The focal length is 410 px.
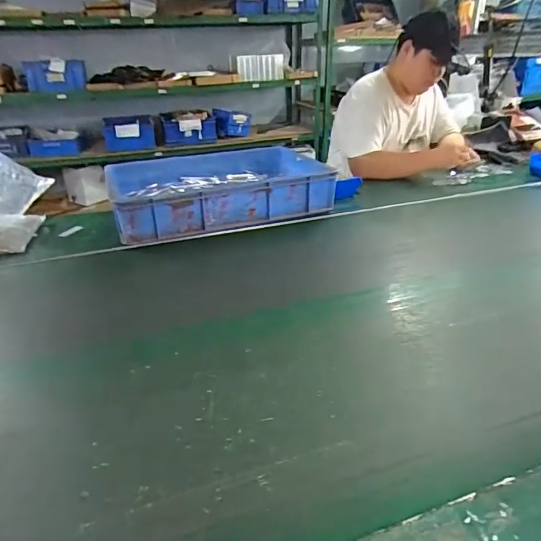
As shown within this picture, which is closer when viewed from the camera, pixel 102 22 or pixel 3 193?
pixel 3 193

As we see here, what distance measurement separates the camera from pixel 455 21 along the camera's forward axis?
1.303 meters

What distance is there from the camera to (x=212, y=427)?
0.533 meters

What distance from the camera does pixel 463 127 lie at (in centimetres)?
176.9

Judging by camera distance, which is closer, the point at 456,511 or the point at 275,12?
the point at 456,511

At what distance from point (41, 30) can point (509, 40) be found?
89.41 inches

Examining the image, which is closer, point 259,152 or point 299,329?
point 299,329

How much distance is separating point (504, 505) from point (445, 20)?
1351 millimetres

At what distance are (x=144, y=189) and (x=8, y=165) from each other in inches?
14.08

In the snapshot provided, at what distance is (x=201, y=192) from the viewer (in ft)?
3.333

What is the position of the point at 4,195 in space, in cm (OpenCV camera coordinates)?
(-66.6, -18.9, 102.7)

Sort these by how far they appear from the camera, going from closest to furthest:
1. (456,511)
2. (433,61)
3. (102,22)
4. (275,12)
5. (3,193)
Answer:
(456,511) → (3,193) → (433,61) → (102,22) → (275,12)

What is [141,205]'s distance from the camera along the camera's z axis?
96.3cm

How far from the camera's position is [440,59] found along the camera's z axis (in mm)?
1339

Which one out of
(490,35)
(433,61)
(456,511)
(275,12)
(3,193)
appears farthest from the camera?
(275,12)

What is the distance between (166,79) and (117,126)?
17.11 inches

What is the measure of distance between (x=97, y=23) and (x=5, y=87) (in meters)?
0.626

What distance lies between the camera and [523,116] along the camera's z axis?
1795 mm

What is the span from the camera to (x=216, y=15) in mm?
2501

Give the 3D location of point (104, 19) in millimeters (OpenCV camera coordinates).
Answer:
(-910, -1376, 2253)

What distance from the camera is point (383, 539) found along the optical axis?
402 millimetres

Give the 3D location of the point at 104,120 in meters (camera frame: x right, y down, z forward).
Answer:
(-1.040, -0.943, 2.573)

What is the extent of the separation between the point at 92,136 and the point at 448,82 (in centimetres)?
206.9
